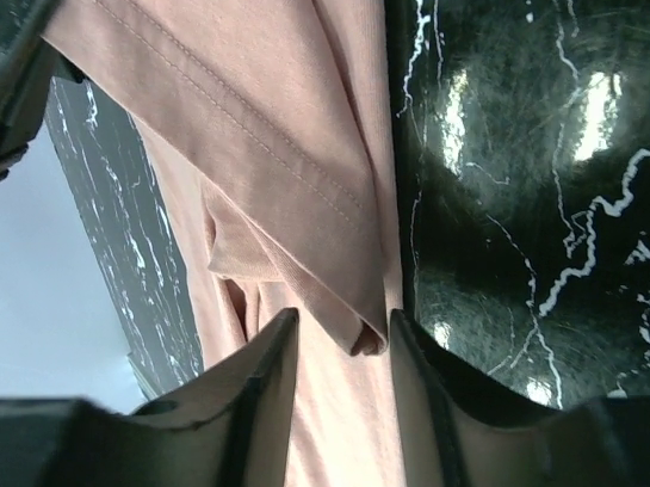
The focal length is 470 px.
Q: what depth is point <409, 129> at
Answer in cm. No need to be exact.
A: The range from the camera to point <409, 129> is 14 centimetres.
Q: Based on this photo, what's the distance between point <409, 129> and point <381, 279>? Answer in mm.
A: The distance of point <409, 129> from point <381, 279> is about 46 millimetres.
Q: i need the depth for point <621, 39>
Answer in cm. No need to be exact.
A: The range from the camera to point <621, 39> is 9 centimetres.
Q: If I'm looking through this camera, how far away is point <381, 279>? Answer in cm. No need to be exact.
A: Measured from the camera, point <381, 279> is 15 centimetres away.
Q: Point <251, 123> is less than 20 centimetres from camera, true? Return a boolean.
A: true
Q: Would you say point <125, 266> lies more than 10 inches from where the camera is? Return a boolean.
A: true
